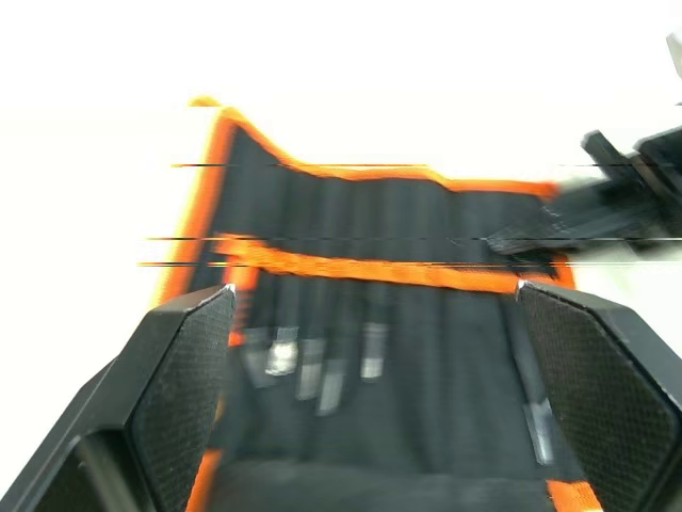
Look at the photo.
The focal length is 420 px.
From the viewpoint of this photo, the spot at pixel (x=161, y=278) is 197 mm away.
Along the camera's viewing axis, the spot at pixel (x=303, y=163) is 242 mm out.
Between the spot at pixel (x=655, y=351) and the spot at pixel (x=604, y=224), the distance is 152 mm.
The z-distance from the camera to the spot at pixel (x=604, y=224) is 193 mm.
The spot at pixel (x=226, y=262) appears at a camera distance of 200 mm.
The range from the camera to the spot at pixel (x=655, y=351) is 64 mm.
